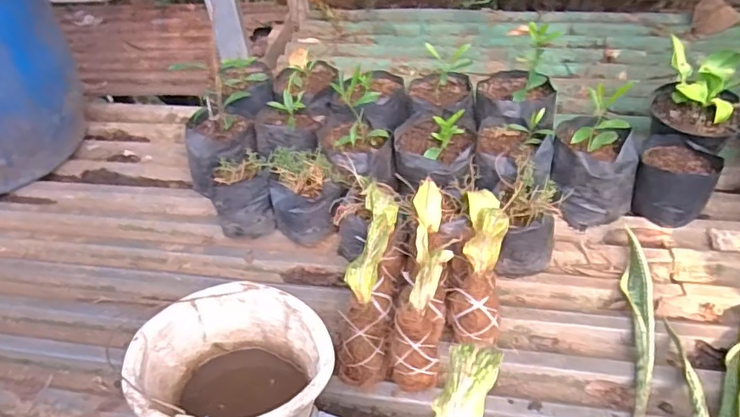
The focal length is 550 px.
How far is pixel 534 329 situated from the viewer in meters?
0.864

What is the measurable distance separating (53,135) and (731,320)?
52.25 inches

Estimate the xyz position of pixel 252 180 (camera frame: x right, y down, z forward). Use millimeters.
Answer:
(-217, -51, 1011)

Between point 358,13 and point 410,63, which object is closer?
point 410,63

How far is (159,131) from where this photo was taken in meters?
1.365

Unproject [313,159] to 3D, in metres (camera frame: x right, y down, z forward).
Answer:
(-0.104, -0.089, 1.003)

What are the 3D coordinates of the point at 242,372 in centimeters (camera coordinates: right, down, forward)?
(-20.3, 26.2, 87.5)

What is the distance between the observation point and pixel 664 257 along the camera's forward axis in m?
0.941

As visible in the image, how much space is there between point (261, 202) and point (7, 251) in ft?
1.756

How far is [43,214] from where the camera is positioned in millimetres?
1148

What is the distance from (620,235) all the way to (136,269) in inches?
34.93

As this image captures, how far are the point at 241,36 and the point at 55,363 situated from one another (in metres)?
0.786

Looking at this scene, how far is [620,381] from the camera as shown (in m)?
0.772

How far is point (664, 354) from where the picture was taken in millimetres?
824

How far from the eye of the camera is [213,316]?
0.772m

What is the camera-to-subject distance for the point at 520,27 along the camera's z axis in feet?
5.155

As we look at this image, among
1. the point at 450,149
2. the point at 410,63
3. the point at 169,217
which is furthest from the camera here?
the point at 410,63

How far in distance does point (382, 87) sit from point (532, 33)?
1.867ft

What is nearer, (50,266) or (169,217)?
(50,266)

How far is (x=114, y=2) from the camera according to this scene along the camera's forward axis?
1922mm

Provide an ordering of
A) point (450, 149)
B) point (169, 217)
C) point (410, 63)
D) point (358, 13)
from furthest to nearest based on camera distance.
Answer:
1. point (358, 13)
2. point (410, 63)
3. point (169, 217)
4. point (450, 149)

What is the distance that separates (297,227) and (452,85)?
43.6 cm
